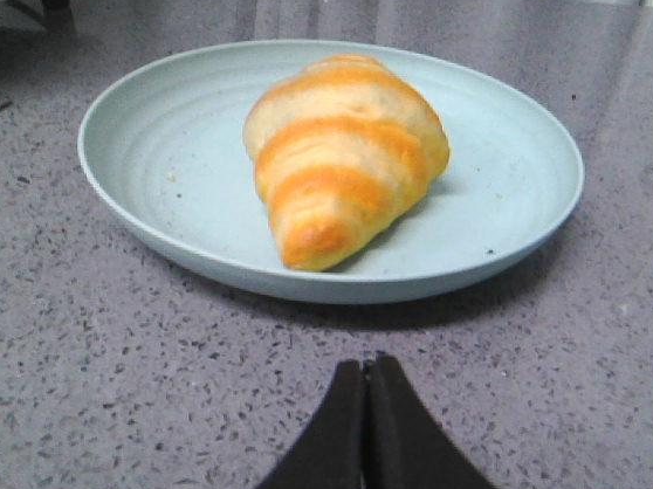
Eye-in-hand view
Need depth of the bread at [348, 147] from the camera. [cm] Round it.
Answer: It's roughly 20 cm from the lens.
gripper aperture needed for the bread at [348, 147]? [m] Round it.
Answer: Somewhere near 0.07 m.
